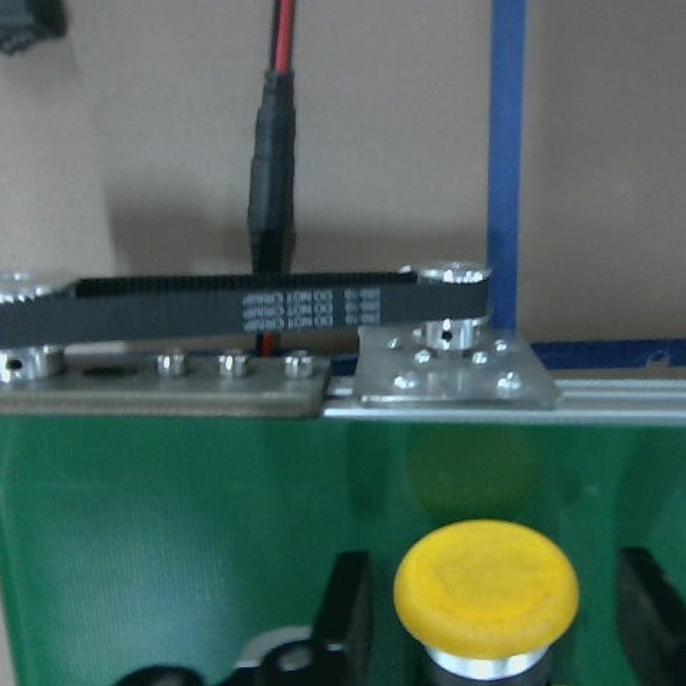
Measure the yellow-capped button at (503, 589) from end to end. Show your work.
Real span ≈ 3.9 cm
Edge pixels: (395, 589), (577, 589)
Span in pixels = 577 − 395 = 182 px
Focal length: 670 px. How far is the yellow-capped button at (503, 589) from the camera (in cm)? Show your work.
Distance from the camera = focal length × real span ÷ span in pixels = 670 × 3.9 ÷ 182 = 14.4 cm
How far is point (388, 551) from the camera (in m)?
0.16
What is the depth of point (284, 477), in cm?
15.1
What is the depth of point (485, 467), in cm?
15.3
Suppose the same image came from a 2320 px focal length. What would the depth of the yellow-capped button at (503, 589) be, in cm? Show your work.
Distance from the camera = focal length × real span ÷ span in pixels = 2320 × 3.9 ÷ 182 = 49.7 cm
